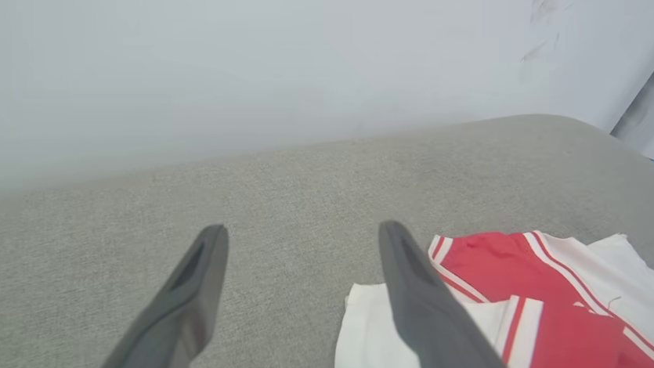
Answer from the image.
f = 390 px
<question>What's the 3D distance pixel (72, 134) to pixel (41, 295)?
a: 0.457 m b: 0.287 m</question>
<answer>b</answer>
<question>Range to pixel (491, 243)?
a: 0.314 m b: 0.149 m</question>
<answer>a</answer>
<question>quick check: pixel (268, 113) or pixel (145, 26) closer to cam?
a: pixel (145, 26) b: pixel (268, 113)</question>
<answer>a</answer>
